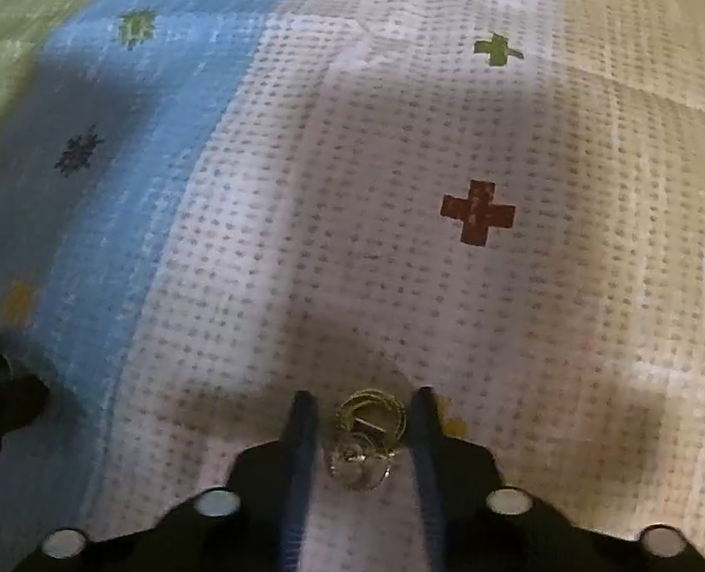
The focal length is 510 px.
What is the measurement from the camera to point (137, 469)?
12.4cm

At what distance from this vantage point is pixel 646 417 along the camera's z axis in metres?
0.114

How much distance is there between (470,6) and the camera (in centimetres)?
16.0

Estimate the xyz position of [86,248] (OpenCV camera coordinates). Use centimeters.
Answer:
(-8.6, -1.2, 14.8)

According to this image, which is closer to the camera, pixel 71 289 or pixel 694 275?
pixel 694 275

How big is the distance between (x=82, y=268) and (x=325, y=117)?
0.090 m

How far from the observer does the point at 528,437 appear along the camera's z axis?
0.116 meters

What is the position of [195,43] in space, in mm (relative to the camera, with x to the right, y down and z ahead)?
(-60, -91, 170)

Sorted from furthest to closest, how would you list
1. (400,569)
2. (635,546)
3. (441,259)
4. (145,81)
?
(145,81) > (441,259) > (400,569) > (635,546)

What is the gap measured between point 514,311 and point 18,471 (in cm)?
15.6

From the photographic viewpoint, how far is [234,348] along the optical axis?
0.431 ft

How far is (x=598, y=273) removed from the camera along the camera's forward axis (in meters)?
0.126

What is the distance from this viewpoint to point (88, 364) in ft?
0.445

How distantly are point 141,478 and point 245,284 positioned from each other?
61 millimetres

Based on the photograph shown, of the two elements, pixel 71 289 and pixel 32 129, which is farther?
pixel 32 129

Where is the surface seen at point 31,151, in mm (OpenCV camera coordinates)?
(-126, -53, 167)

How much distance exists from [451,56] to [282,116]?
5.9cm

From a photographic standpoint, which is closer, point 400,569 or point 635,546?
point 635,546

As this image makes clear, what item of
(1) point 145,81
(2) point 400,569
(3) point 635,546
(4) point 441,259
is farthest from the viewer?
(1) point 145,81

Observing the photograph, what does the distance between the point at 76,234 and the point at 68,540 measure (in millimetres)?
114

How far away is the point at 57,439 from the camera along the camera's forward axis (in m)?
0.130

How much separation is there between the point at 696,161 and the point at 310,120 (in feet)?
0.410

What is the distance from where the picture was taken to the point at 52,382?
5.35 inches
